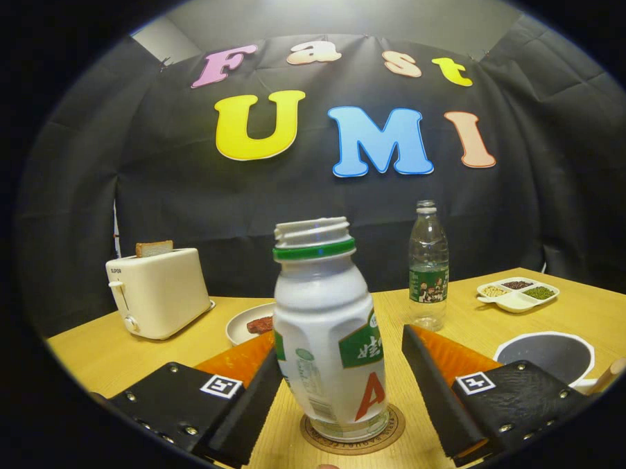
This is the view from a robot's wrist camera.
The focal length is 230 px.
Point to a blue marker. I can't find the blue marker in this picture.
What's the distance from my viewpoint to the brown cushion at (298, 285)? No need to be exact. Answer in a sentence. I can't tell, because I don't see any brown cushion.
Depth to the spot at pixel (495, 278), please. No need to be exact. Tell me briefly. Approximately 48 centimeters.
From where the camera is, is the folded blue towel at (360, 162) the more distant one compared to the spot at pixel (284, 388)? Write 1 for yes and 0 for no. There isn't a folded blue towel in this view.
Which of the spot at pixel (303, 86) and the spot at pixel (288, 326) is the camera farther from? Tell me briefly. Looks like the spot at pixel (303, 86).
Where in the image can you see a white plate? (245, 322)
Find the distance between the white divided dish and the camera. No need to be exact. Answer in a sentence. I'd estimate 29 centimeters.
